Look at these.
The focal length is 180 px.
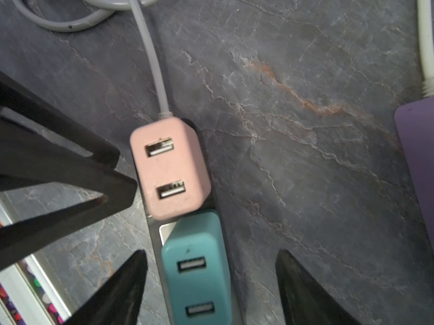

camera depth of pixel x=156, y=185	8 centimeters
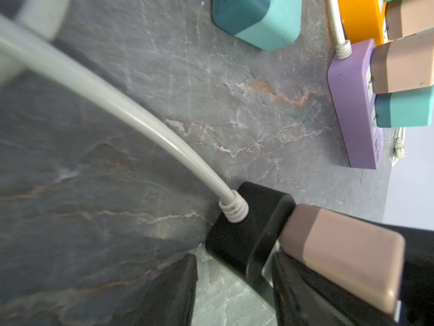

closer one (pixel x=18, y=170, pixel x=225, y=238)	Pixel x=18, y=170
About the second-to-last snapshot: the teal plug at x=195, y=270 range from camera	8 centimeters
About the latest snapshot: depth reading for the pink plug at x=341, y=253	8 centimeters
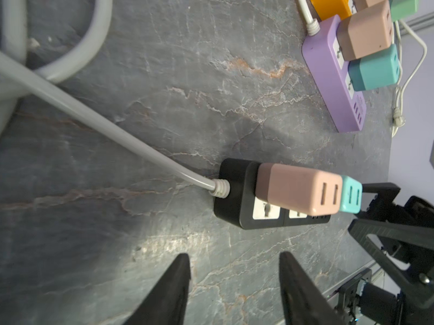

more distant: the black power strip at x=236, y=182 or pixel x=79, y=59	The black power strip at x=236, y=182
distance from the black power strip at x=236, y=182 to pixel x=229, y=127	5 centimeters
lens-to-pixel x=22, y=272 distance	9 centimeters
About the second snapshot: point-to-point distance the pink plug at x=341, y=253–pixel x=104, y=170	10 centimeters
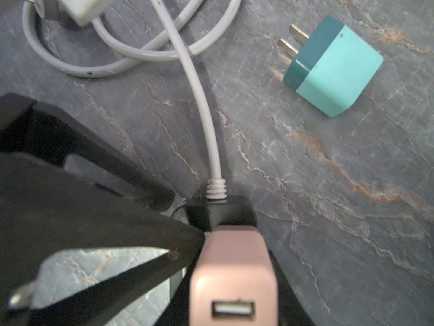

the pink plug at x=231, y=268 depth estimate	6 centimeters
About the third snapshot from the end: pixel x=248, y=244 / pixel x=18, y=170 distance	9 centimeters
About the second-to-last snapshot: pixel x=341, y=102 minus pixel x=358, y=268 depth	-15 centimeters
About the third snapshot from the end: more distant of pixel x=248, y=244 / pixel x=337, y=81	Pixel x=337, y=81
